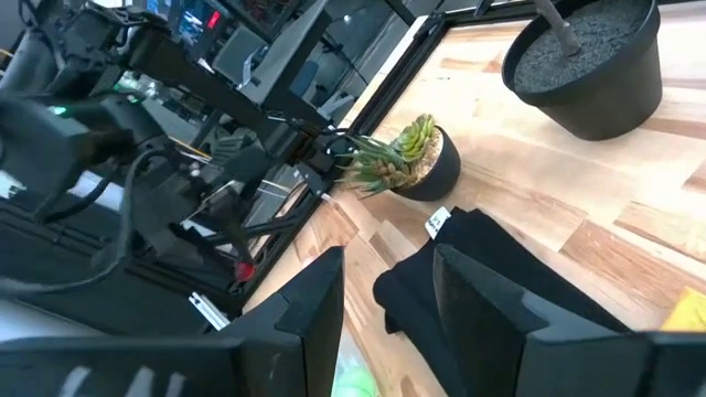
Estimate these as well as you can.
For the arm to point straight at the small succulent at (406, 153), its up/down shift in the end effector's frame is 5.0 cm down.
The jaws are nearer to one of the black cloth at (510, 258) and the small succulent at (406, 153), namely the black cloth.
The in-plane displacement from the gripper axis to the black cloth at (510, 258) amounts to 13.4 cm right and 11.9 cm down.
